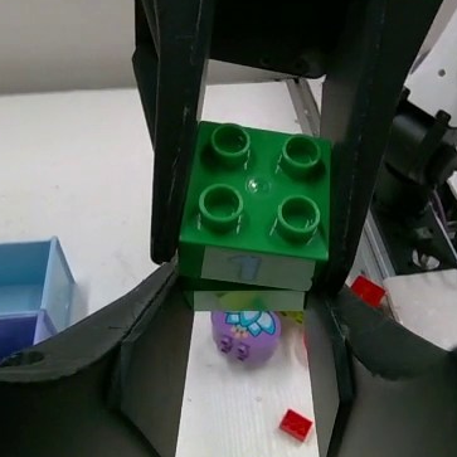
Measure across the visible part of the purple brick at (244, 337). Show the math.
True size: about 5.8 cm
Opposite edges: (213, 337), (278, 337)
Size in pixels = 278 - 213 = 65 px
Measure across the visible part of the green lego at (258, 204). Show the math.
True size: about 3.7 cm
Opposite edges: (249, 283), (268, 131)
Size in pixels = sqrt((268 - 249)^2 + (283 - 131)^2) = 153 px
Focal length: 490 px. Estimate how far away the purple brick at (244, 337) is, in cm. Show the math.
Depth = focal length * true size / size in pixels = 490 * 5.8 / 65 = 43.7 cm
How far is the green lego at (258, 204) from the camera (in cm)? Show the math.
Depth = focal length * true size / size in pixels = 490 * 3.7 / 153 = 11.8 cm
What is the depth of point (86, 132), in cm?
63.3
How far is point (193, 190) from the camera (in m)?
0.114
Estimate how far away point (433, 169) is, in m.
0.481
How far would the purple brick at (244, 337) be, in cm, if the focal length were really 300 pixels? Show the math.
Depth = focal length * true size / size in pixels = 300 * 5.8 / 65 = 26.8 cm
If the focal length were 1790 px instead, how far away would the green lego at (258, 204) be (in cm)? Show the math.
Depth = focal length * true size / size in pixels = 1790 * 3.7 / 153 = 43.3 cm
